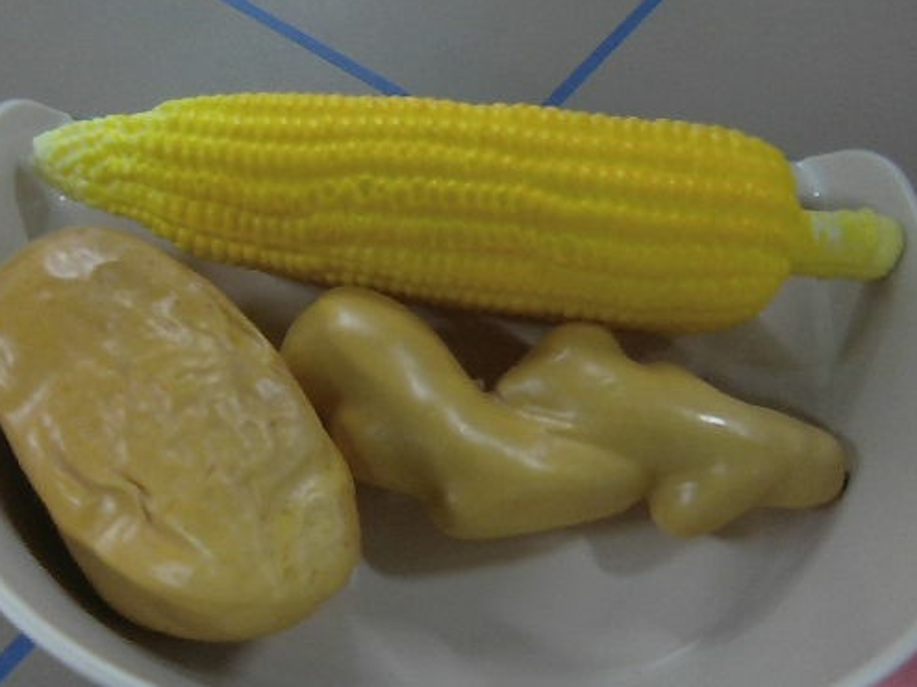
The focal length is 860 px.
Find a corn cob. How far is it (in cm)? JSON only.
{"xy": [540, 212], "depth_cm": 17.8}
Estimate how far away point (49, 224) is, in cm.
19.7
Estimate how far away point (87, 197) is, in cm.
19.1
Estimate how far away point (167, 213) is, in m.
0.19
